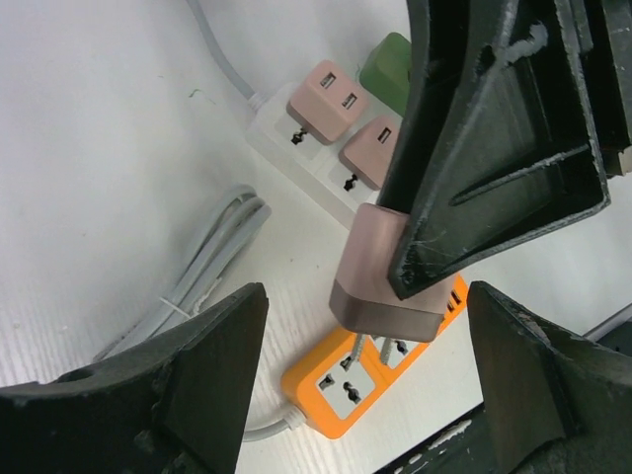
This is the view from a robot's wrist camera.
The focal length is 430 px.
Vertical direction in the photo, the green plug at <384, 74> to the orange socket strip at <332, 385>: down.
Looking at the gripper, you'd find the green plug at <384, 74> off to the right in this shot.
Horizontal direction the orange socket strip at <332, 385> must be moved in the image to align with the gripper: right.
